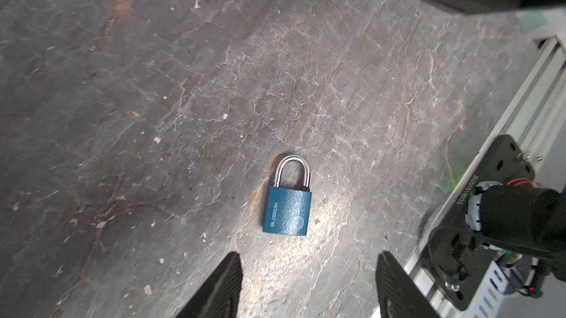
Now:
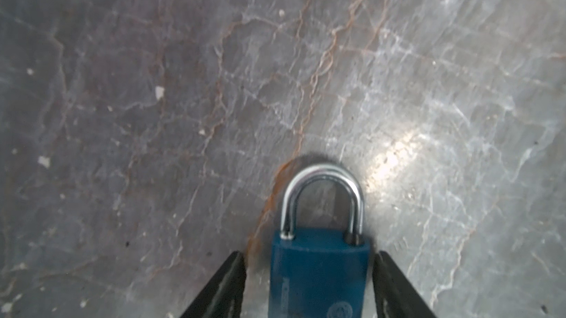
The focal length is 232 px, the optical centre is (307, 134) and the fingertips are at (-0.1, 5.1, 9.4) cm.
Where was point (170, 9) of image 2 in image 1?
[237, 84]
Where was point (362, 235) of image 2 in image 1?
[309, 189]
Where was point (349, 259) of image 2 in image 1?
[304, 195]
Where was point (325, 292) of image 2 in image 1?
[293, 210]
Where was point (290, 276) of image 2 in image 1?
[278, 202]
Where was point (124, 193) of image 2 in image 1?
[196, 161]
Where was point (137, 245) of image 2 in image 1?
[196, 190]
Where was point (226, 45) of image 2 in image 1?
[258, 102]
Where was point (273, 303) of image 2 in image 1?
[268, 216]
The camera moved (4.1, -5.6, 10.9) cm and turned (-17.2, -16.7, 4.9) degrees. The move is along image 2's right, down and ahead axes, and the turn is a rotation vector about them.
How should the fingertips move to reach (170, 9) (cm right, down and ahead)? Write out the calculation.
Same point in image 1: (237, 84)
Lens distortion: small
With the camera's turn undone = (237, 84) rotated by (17.2, 16.7, -4.9) degrees = (296, 12)
Parallax in x = 296 - 170 = 126 px
Pixels from centre = 296 - 307 = -11 px
Depth = (focal length * move right - pixels from centre * move ahead) / parallax = (232 * 4.1 - (-11) * 10.9) / 126 = (951.2 - (-119.9)) / 126 = 1071.1 / 126 = 8.5 cm
Right of the camera ≈ -5.0 cm
Down from the camera ≈ -4.3 cm
From the fingertips = (right, down, depth) - fingertips = (-5.0, -4.3, 8.5) - (-0.1, 5.1, 9.4) = (-4.9, -9.4, -0.9) cm
Would closing now pinch that exact spot? no
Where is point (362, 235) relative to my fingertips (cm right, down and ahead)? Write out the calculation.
Same point in image 1: (309, 189)
Lens distortion: small
With the camera's turn undone = (309, 189) rotated by (17.2, 16.7, -4.9) degrees = (380, 115)
Parallax in y = 115 - 235 = -120 px
Pixels from centre = 115 - 134 = -19 px
Depth = (focal length * move down - pixels from centre * move ahead) / parallax = (232 * (-5.6) - (-19) * 10.9) / (-120) = (-1299.2 - (-207.1)) / (-120) = -1092.1 / (-120) = 9.1 cm
Right of the camera ≈ 2.2 cm
Down from the camera ≈ 3.7 cm
From the fingertips = (right, down, depth) - fingertips = (2.2, 3.7, 9.1) - (-0.1, 5.1, 9.4) = (2.3, -1.4, -0.3) cm
Would closing now pinch that exact spot? maybe
